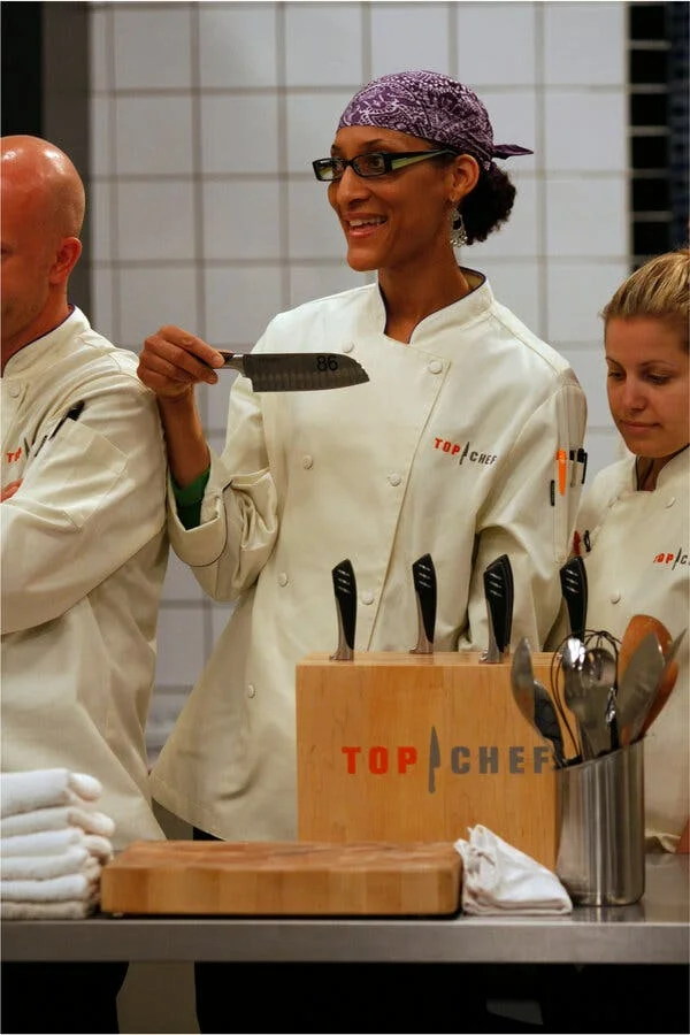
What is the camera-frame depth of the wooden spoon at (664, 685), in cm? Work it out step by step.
Edges: (672, 640), (644, 734)
Real size parallel to the image plane ≈ 9.8 cm
Size in the image = √((672 − 644)² + (734 − 640)²) = 98 px
Focal length ≈ 3350 px
Distance = focal length × real size / size in the image = 3350 × 9.8 / 98 = 335.0 cm
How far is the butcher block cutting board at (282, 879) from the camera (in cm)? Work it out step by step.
Edges: (100, 877), (461, 884)
Real size parallel to the image plane ≈ 35.6 cm
Size in the image = √((461 − 100)² + (884 − 877)²) = 361 px
Distance = focal length × real size / size in the image = 3350 × 35.6 / 361 = 330.4 cm
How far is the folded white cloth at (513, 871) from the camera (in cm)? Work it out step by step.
Edges: (461, 898), (571, 899)
Real size parallel to the image plane ≈ 10.9 cm
Size in the image = √((571 − 461)² + (899 − 898)²) = 110 px
Distance = focal length × real size / size in the image = 3350 × 10.9 / 110 = 332.0 cm
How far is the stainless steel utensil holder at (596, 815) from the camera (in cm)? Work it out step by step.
Edges: (603, 755), (603, 908)
Real size parallel to the image plane ≈ 15.2 cm
Size in the image = 908 − 755 = 153 px
Distance = focal length × real size / size in the image = 3350 × 15.2 / 153 = 332.8 cm
